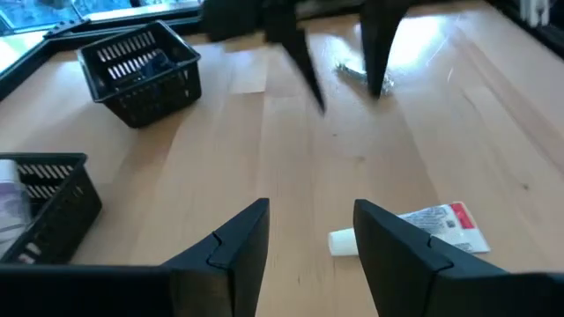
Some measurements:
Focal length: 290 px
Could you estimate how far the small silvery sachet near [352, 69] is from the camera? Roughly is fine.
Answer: Roughly 337mm
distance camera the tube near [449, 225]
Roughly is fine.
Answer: Roughly 189mm
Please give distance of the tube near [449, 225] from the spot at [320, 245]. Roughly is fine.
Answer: Roughly 87mm
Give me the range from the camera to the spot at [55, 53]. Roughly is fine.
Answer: Roughly 488mm
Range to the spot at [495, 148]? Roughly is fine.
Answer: Roughly 236mm
